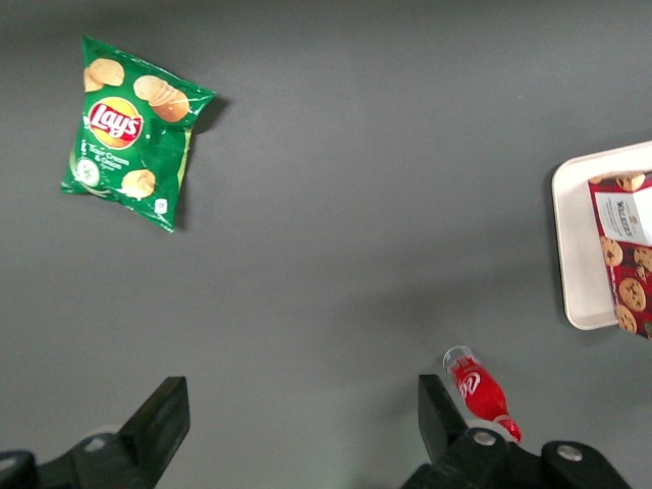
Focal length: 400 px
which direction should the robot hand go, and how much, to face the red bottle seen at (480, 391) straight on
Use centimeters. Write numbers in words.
Twenty-one centimetres to the right; nineteen centimetres down
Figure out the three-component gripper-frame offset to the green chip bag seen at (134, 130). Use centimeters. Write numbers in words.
Twenty-three centimetres to the left; fourteen centimetres up; thirty-six centimetres forward
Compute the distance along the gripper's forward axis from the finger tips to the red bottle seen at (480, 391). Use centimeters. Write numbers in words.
Thirty-three centimetres
